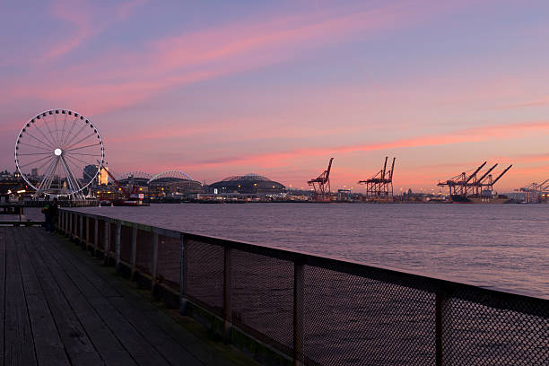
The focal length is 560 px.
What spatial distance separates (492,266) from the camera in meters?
31.9

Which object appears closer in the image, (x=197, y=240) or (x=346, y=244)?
(x=197, y=240)

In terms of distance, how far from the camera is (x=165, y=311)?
835 cm

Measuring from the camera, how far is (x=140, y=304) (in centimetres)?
888

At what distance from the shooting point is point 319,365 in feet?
16.7

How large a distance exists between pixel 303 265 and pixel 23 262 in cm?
1165

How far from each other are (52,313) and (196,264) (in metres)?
2.33

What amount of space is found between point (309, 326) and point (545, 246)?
4893 centimetres

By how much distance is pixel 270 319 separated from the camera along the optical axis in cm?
591

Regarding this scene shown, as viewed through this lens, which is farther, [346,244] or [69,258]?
[346,244]

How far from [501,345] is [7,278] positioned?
10.9 metres

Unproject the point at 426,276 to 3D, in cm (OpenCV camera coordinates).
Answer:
(104, 64, 383)

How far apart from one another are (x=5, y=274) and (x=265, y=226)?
62.6 meters

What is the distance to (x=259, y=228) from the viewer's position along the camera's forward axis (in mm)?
69812

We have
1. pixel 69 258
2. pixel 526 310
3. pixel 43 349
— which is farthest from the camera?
pixel 69 258

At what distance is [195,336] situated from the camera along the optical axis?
6918 mm

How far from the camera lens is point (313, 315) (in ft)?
17.1

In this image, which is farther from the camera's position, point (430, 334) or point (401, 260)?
point (401, 260)

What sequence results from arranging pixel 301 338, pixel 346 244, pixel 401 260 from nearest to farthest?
pixel 301 338
pixel 401 260
pixel 346 244

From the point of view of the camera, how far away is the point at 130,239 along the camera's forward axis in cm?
1150

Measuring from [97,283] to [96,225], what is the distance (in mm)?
5242

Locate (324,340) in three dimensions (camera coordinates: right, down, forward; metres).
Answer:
(0.45, 1.43, 5.09)

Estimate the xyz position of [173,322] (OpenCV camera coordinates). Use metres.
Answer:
(-1.38, 1.90, 7.66)
